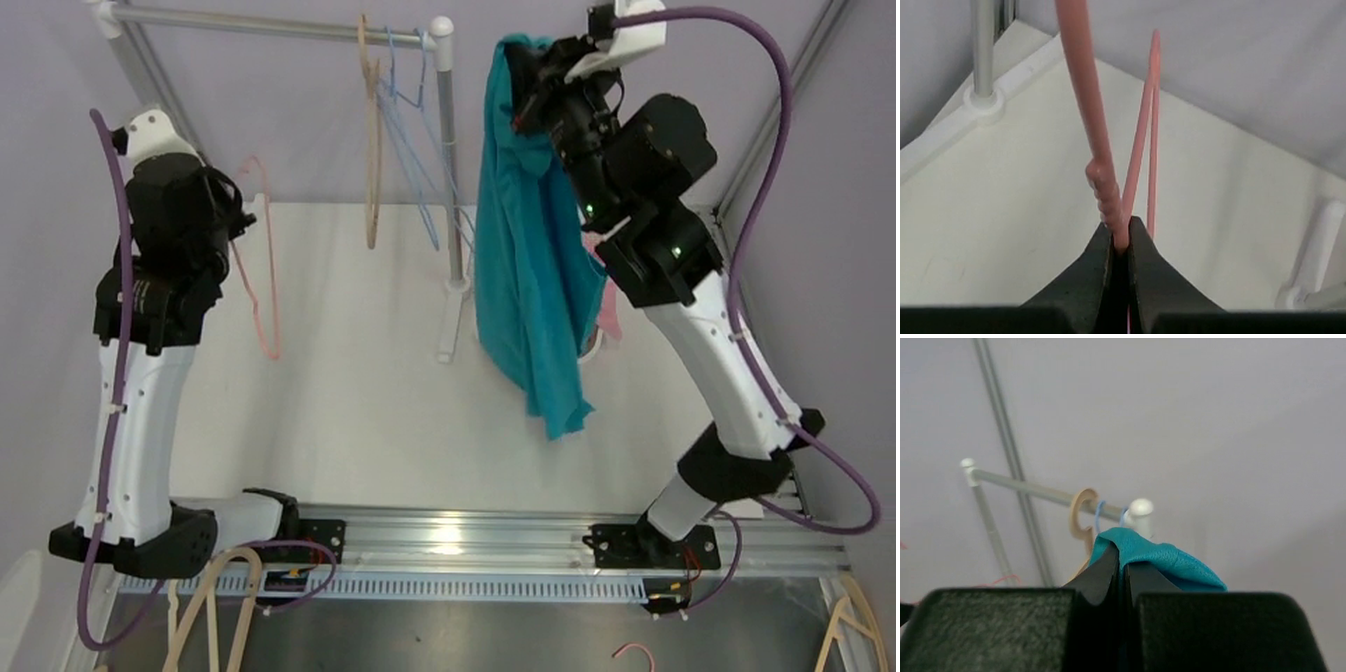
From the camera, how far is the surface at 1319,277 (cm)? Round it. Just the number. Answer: 63
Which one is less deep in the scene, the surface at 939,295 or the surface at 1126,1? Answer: surface at 939,295
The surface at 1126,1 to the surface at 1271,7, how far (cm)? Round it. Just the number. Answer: 20
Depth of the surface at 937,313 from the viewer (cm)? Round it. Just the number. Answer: 3
